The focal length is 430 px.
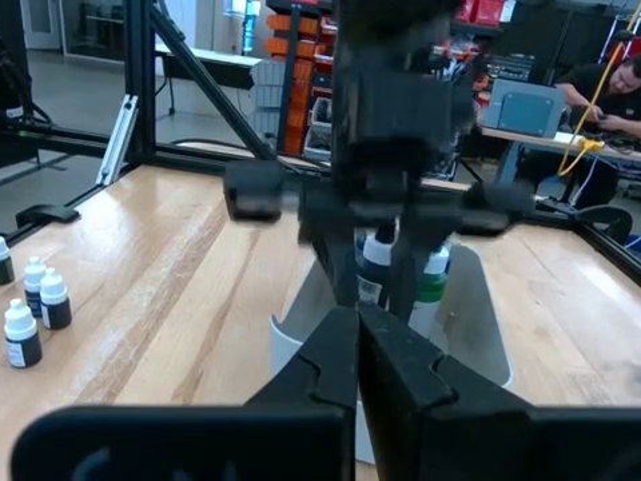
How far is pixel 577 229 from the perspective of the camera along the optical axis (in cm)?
71.2

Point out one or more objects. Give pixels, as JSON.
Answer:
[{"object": "person", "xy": [625, 87]}]

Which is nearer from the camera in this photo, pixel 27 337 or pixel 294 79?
pixel 27 337

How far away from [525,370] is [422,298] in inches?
5.18

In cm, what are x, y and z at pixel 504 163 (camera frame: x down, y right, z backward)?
(-43.4, 103.9, -247.0)

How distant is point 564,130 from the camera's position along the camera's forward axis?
89.55 inches

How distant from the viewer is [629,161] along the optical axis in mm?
2108

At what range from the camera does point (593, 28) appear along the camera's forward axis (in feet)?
12.206

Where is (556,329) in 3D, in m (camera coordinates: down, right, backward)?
(0.090, 0.238, -0.439)

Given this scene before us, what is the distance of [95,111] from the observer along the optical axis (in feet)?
10.801

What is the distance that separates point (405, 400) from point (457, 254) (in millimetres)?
328

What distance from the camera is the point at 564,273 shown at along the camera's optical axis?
56.2cm

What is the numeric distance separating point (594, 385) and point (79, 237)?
0.516 m

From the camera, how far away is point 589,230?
27.19 inches

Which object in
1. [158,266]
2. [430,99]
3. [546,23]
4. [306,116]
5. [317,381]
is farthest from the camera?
[546,23]

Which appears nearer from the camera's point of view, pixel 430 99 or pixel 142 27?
pixel 430 99

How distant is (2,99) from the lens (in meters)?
0.667

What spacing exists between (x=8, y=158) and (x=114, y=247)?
2882mm
